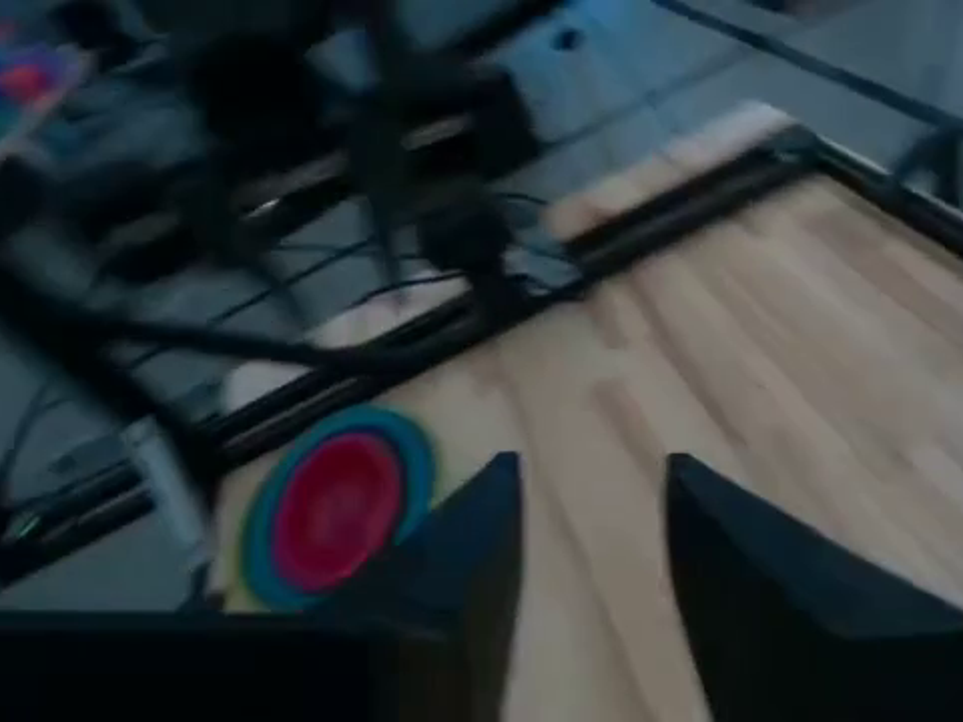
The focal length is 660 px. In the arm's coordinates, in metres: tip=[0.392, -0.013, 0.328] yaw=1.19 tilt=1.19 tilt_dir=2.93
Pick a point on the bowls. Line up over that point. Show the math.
Bowls: at (336, 500)
Spot straight below the gripper: below the image
Gap right in the image ~ -0.279 m
Gap up in the image ~ 0.222 m
Image right, in the arm's axes = (cos(yaw), sin(yaw)) = (cos(1.19), sin(1.19)) = (0.372, 0.928)
Image up, in the arm's axes = (-sin(yaw), cos(yaw)) = (-0.928, 0.372)
Move = gap right * image right + gap up * image up = -0.279 * (0.372, 0.928) + 0.222 * (-0.928, 0.372) = (-0.310, -0.176) m
Target = tip + move = (0.392, -0.013) + (-0.310, -0.176) = (0.082, -0.189) m
Distance to move = sqrt((-0.310)**2 + (-0.176)**2) = 0.356 m
Lined up to begin with (within 0.02 m)? 0.356 >= 0.02, so no
